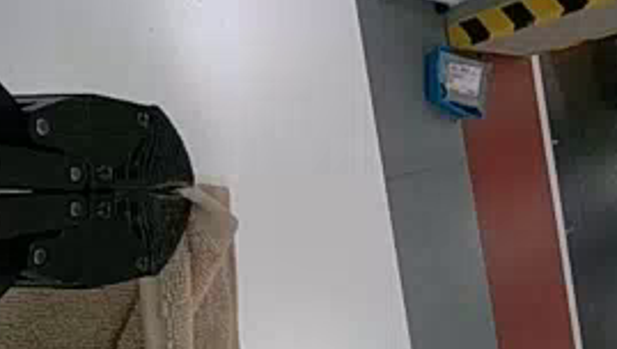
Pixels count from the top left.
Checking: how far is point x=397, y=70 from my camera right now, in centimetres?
182.0 centimetres
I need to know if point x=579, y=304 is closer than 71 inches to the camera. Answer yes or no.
no
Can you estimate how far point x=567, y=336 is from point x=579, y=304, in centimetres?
26.2 centimetres
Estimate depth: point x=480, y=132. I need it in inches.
86.2 inches
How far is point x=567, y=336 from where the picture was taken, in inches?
102.9 inches
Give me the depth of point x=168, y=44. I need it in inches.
12.0 inches
